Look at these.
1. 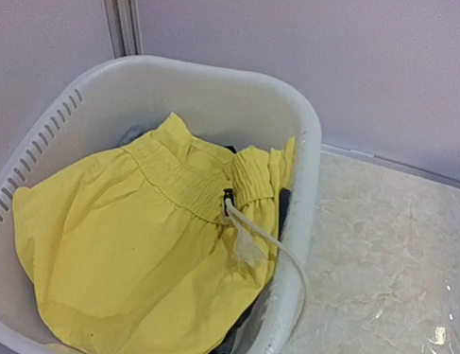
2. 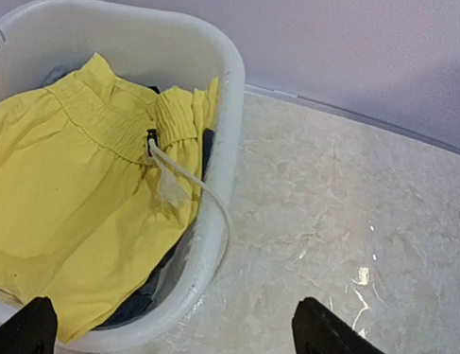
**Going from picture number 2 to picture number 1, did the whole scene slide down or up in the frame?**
Down.

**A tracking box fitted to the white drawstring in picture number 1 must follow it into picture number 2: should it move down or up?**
Up.

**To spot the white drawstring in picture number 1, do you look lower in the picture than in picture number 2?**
Yes.

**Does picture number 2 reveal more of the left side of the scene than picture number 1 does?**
No.

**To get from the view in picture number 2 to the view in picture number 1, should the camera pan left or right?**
Left.

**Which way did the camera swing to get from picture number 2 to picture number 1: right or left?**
Left.

